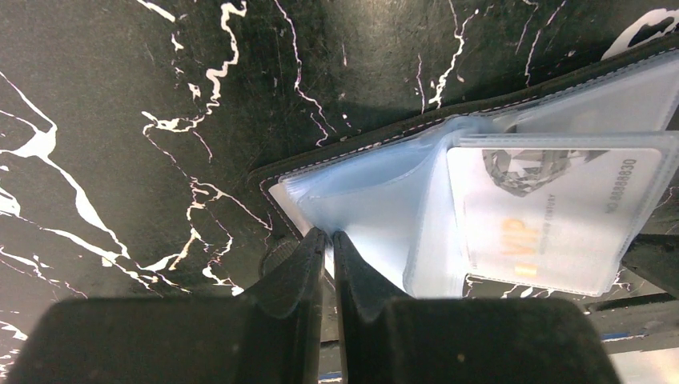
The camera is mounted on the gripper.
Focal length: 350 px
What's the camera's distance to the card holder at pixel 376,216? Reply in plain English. I'd say 0.134 m.
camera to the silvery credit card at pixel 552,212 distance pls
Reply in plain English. That's 0.121 m.
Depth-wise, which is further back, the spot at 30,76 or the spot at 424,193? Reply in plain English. The spot at 424,193, it's more distant.
